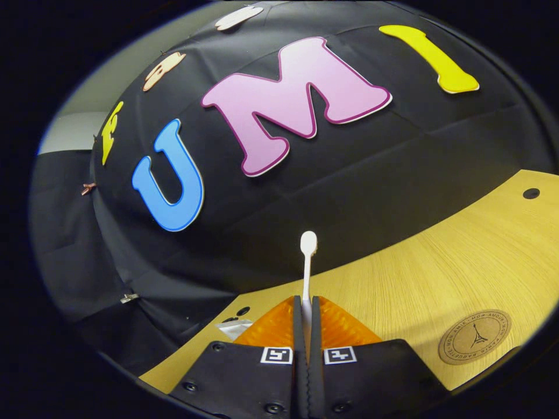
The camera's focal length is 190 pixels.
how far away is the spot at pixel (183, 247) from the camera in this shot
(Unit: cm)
About 54.6 cm.
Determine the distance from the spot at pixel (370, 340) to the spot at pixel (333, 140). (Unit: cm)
I get 35.0 cm.
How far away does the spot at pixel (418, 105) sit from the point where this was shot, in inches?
It's roughly 9.5 in from the lens.
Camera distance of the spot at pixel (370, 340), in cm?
6.6 cm.
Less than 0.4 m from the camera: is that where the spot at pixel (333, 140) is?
Yep
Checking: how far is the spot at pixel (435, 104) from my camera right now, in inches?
8.8 in or so.
